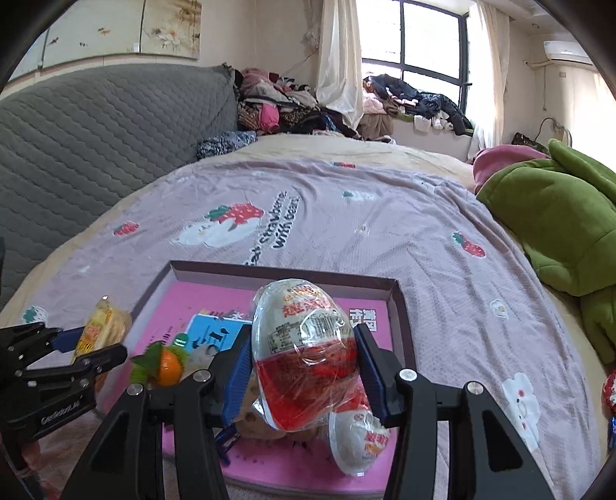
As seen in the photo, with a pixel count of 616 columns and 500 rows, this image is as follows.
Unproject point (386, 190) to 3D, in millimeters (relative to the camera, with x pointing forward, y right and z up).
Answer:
(533, 198, 193)

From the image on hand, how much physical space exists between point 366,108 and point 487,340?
241.6 centimetres

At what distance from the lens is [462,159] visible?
2077mm

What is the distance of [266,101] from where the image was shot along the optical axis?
138.7 cm

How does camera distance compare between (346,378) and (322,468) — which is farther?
(322,468)

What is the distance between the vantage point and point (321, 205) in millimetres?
464

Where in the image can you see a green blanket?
[558, 231]

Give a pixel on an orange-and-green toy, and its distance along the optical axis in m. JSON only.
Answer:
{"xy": [166, 365], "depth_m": 0.172}

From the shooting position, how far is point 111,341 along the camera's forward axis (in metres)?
0.141

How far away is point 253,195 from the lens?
1.662ft

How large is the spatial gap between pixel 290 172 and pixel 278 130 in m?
1.073

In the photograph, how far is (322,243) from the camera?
0.372 meters

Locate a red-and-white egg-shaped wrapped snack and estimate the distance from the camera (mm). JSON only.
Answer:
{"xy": [304, 346], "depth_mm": 92}

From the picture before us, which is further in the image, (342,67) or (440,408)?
(342,67)

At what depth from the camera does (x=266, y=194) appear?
51.2 centimetres

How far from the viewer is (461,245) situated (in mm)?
361

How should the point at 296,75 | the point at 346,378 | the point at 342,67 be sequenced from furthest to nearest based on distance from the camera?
the point at 296,75 → the point at 342,67 → the point at 346,378

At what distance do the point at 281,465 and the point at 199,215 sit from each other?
45.0 centimetres

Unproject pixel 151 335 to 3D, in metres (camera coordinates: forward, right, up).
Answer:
(0.231, -0.184, -0.079)

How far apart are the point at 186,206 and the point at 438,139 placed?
2663 millimetres
